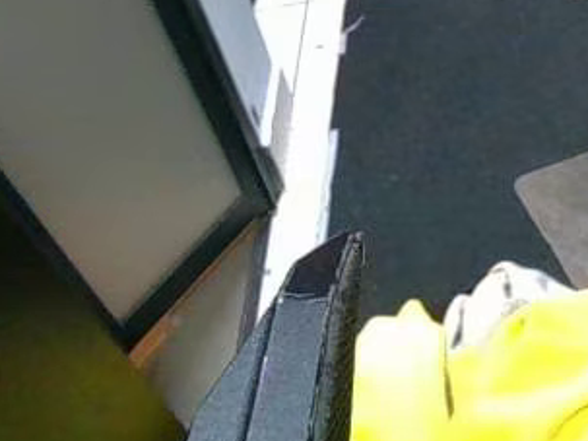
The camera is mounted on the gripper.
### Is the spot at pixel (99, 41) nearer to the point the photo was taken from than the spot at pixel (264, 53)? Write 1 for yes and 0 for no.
1

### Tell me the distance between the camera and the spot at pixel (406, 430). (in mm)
Approximately 346 mm

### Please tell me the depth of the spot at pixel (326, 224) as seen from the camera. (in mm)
Approximately 1168 mm

